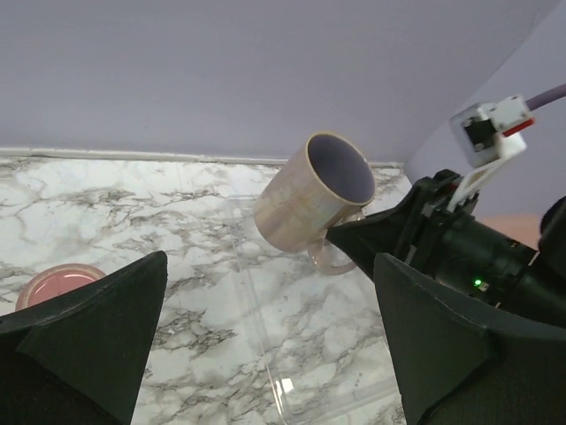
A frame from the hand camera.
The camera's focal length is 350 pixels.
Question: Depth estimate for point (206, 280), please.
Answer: 53.1 cm

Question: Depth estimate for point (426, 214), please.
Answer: 24.7 cm

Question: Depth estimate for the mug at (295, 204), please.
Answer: 33.4 cm

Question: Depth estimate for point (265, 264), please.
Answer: 58.9 cm

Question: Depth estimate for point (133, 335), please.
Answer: 11.5 cm

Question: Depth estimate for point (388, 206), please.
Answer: 81.0 cm

